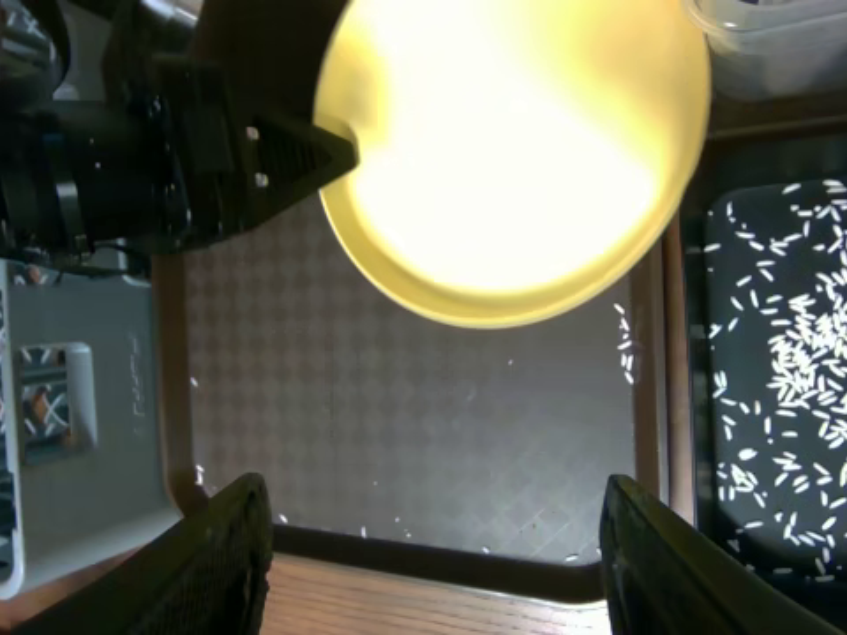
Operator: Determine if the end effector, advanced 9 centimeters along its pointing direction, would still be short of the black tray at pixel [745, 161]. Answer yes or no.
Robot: yes
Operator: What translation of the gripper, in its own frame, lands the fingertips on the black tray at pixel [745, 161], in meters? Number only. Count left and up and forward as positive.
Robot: -0.13, 0.03, 0.17
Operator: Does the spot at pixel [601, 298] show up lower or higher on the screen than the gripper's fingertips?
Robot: higher
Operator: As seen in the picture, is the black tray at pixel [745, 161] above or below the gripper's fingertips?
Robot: above
